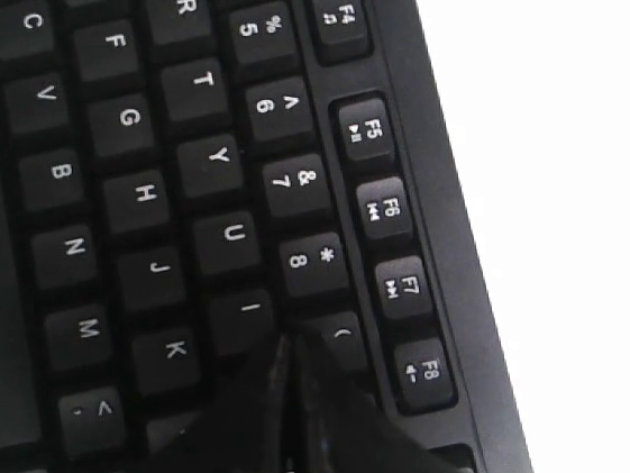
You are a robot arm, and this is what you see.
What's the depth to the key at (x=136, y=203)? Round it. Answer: Looks like 13 cm.
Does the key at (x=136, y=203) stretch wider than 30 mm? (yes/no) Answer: No.
